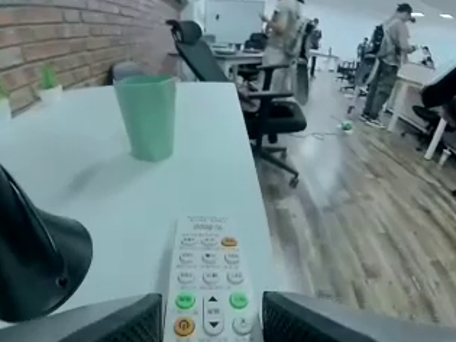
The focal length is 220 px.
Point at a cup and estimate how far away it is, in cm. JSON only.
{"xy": [145, 116], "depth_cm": 22.8}
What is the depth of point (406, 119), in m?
2.54
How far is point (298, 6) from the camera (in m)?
1.54
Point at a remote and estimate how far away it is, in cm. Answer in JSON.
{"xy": [213, 310], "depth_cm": 10.4}
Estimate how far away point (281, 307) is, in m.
0.09
